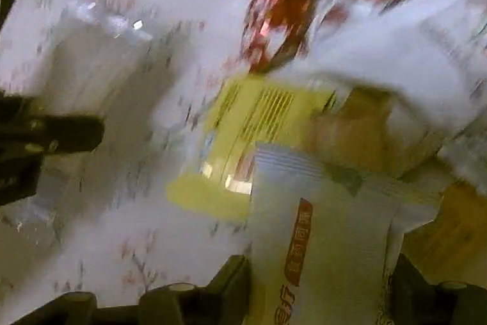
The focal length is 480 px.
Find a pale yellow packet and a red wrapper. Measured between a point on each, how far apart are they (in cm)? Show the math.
Pale yellow packet: at (255, 109), depth ≈ 24.2 cm
Red wrapper: at (279, 11), depth ≈ 26.4 cm
Difference across the image ≈ 6.0 cm
Depth difference = 26.4 − 24.2 = 2.2 cm
Distance = √(difference across the image² + depth difference²) = √(6.0² + 2.2²) = 6.4 cm
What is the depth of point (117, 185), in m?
0.277
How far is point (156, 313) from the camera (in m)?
0.084
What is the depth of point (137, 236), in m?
0.260
